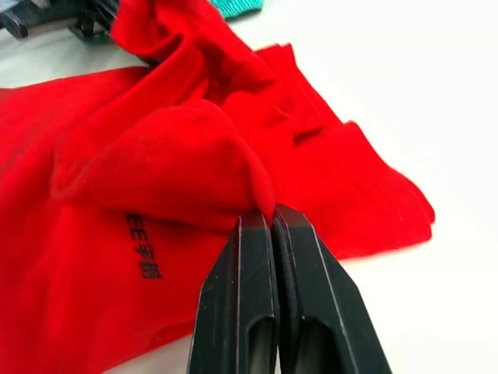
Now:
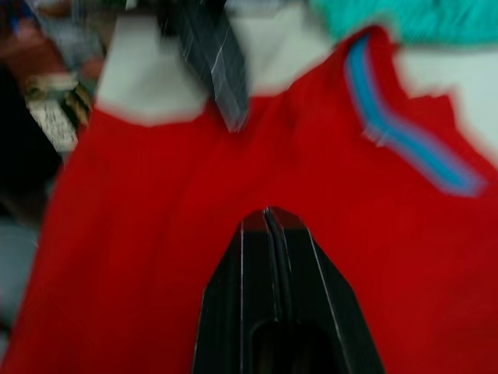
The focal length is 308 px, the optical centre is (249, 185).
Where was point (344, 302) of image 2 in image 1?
on the gripper
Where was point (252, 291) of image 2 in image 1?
on the gripper
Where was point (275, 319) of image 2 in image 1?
on the gripper
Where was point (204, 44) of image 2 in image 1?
out of view
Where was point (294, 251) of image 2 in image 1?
on the gripper
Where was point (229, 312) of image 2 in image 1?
on the gripper
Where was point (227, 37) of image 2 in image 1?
out of view
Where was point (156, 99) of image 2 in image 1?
out of view
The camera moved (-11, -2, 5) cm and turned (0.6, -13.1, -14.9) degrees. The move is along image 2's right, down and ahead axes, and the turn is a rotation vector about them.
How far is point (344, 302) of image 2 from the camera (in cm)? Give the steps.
Same point in image 1: it moves with the camera, so can't triangulate
Depth ≈ 6.1 cm
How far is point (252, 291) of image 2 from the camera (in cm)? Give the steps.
Same point in image 1: it moves with the camera, so can't triangulate
Depth ≈ 6.0 cm
